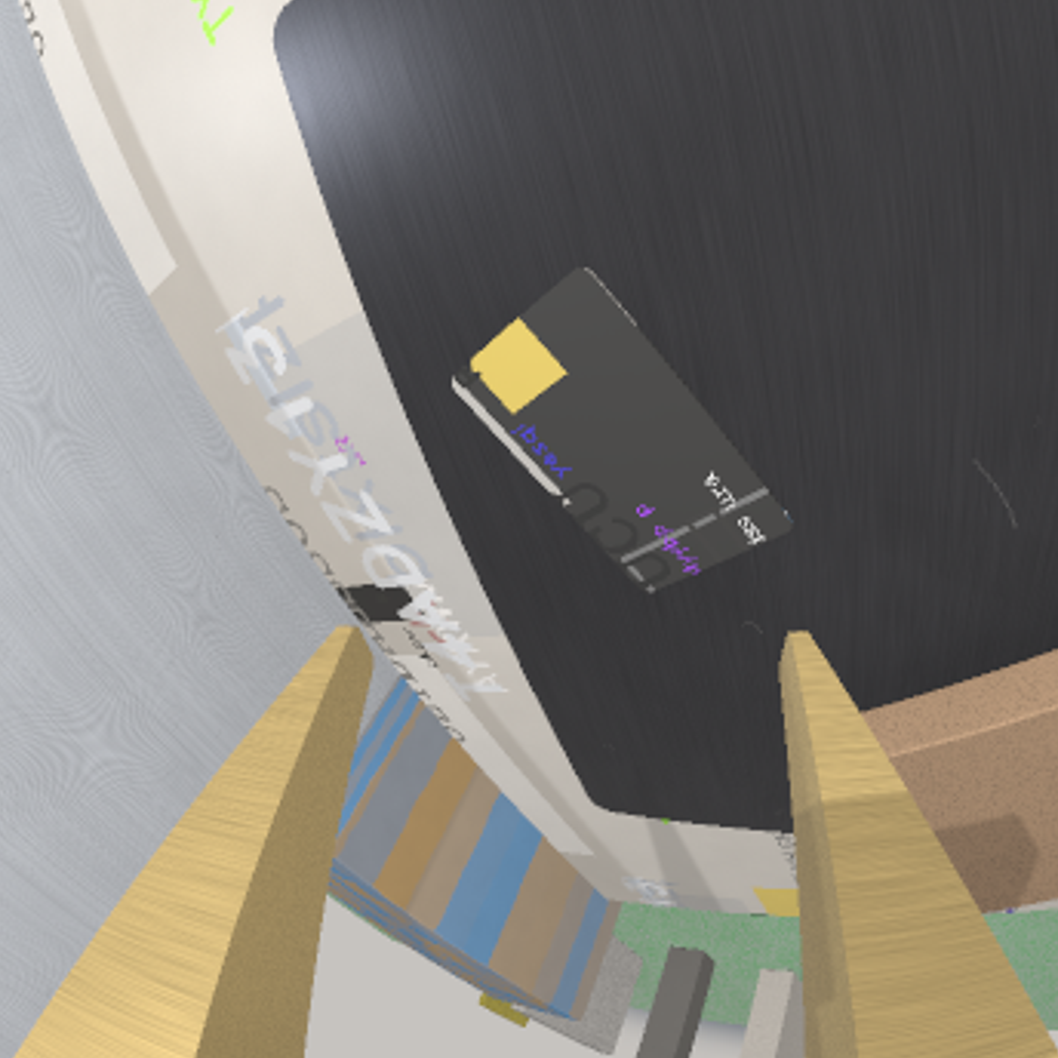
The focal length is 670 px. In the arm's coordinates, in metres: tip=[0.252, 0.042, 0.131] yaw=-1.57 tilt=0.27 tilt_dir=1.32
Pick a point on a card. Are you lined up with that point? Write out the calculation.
Card: at (619, 438)
Where the gripper would land: (662, 446)
Gap right in the image ≈ -0.011 m
Gap up in the image ≈ 0.001 m
Image right, in the arm's axes = (cos(yaw), sin(yaw)) = (cos(-1.57), sin(-1.57)) = (0.001, -1.000)
Image up, in the arm's axes = (-sin(yaw), cos(yaw)) = (1.000, 0.001)
Move = gap right · image right + gap up · image up = -0.011 · (0.001, -1.000) + 0.001 · (1.000, 0.001) = (0.001, 0.011) m
Target = tip + move = (0.252, 0.042) + (0.001, 0.011) = (0.253, 0.053) m
Length of the move = √(0.001² + 0.011²) = 0.011 m
Lined up (within 0.02 m)? 0.011 < 0.02, so yes
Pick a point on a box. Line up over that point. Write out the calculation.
Box: at (1050, 770)
Where the gripper would land: (662, 446)
Gap right in the image ≈ 0.135 m
Gap up in the image ≈ -0.081 m
Image right, in the arm's axes = (cos(yaw), sin(yaw)) = (cos(-1.57), sin(-1.57)) = (0.001, -1.000)
Image up, in the arm's axes = (-sin(yaw), cos(yaw)) = (1.000, 0.001)
Move = gap right · image right + gap up · image up = 0.135 · (0.001, -1.000) + (-0.081) · (1.000, 0.001) = (-0.081, -0.135) m
Target = tip + move = (0.252, 0.042) + (-0.081, -0.135) = (0.171, -0.093) m
Length of the move = √((-0.081)² + (-0.135)²) = 0.157 m
Lined up to begin with (within 0.02 m)? 0.157 ≥ 0.02, so no
